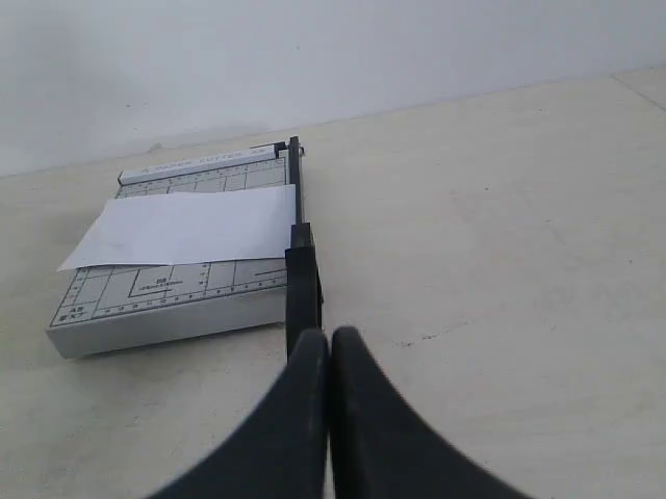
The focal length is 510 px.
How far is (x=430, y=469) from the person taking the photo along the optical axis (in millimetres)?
65

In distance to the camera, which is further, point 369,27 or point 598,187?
point 369,27

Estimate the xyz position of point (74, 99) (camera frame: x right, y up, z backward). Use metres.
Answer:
(-0.312, 0.156, -0.629)

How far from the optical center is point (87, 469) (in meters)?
0.306

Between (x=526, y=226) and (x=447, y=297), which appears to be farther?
(x=526, y=226)

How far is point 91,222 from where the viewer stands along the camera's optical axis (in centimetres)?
54.8

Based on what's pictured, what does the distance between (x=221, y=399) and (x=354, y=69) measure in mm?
436

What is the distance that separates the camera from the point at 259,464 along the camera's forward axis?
6.6 cm

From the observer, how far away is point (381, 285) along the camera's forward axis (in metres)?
0.397

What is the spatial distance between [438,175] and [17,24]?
489mm

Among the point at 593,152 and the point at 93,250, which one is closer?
the point at 93,250

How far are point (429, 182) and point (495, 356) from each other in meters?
0.222

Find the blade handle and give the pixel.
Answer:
[302,286]

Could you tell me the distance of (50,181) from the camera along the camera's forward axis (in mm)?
652

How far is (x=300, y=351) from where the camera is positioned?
0.102m

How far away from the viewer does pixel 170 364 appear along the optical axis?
1.195 ft

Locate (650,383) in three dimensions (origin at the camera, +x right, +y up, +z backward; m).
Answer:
(0.181, -0.088, -0.294)

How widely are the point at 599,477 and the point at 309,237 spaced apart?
218 mm
